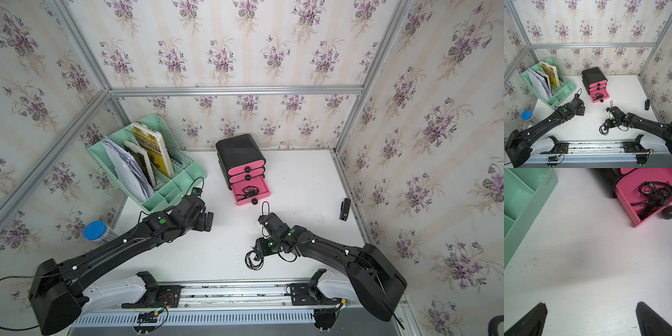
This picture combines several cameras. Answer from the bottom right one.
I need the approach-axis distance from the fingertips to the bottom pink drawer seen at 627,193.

23.8 centimetres.

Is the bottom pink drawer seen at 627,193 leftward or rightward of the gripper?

Right.

